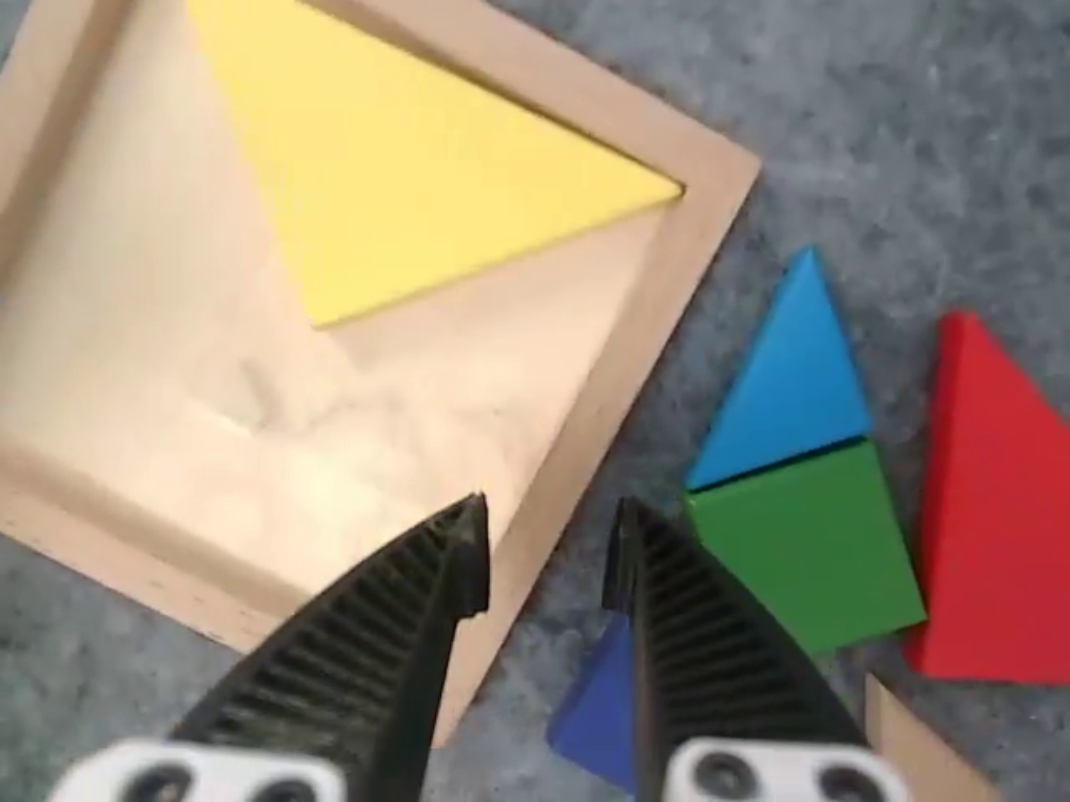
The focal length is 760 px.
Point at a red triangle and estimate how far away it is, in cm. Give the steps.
Pixel: (995, 503)
Edge pixels: (986, 679), (1003, 352)
Size in the image = √((1003 - 986)² + (679 - 352)²) = 327 px
Real size ≈ 6.0 cm
Depth = focal length · real size / size in the image = 760 · 6.0 / 327 = 13.9 cm
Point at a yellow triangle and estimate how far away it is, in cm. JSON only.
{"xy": [403, 176], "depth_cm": 13.1}
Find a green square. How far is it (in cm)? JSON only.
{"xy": [811, 542], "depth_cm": 13.7}
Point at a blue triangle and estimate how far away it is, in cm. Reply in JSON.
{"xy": [786, 376], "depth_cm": 13.3}
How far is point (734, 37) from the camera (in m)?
0.13
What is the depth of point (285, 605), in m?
0.14
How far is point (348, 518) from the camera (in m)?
0.14
